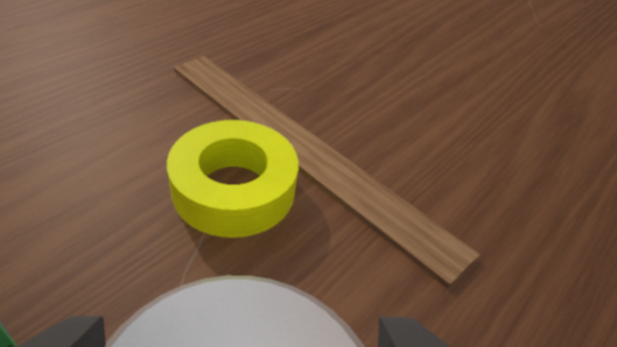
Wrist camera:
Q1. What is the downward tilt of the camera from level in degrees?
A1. 44 degrees

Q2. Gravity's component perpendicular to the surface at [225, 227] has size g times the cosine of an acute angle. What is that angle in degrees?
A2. 90 degrees

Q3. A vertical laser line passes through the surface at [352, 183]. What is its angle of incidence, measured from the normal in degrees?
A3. 0 degrees

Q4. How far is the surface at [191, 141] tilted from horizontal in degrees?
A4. 0 degrees

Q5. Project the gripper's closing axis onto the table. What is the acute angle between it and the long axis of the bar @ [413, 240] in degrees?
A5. 48 degrees

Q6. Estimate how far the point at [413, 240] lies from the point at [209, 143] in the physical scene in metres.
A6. 0.10 m

